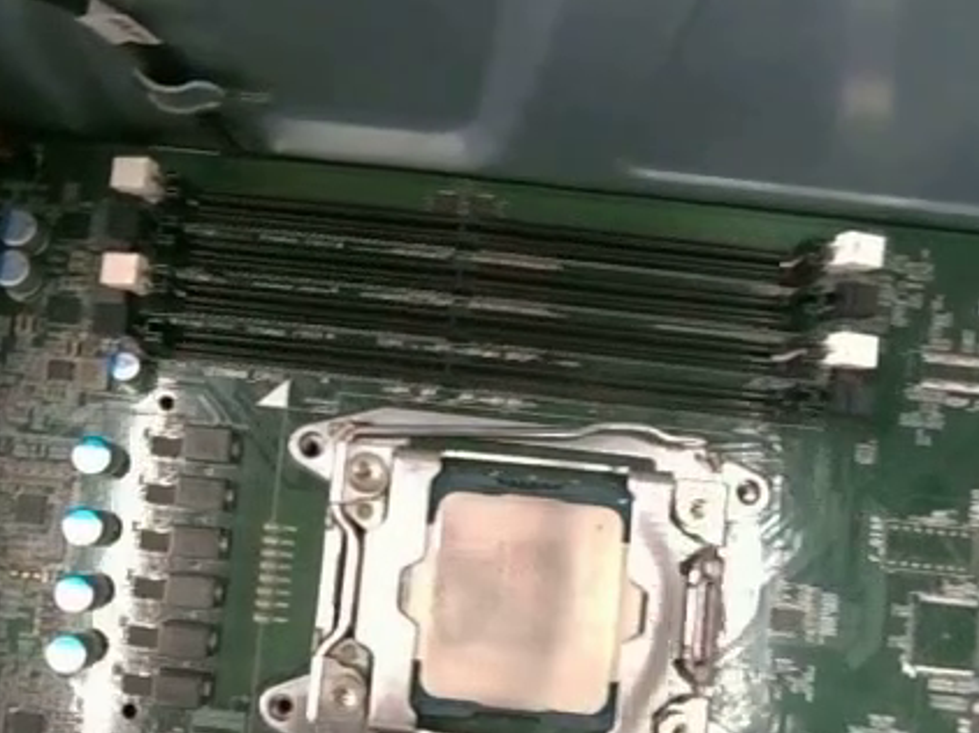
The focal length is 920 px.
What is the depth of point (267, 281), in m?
0.199
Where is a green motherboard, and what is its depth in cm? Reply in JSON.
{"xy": [952, 615], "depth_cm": 19.5}
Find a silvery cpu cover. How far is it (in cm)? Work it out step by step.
Location: (376, 578)
Edge pixels: (324, 581), (730, 624)
Size in pixels = sqrt((730 - 324)^2 + (624 - 581)^2) = 408 px
Physical size ≈ 8.5 cm
Distance = focal length * physical size / size in pixels = 920 * 8.5 / 408 = 19.2 cm
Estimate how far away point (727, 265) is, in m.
0.197
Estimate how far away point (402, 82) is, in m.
0.175
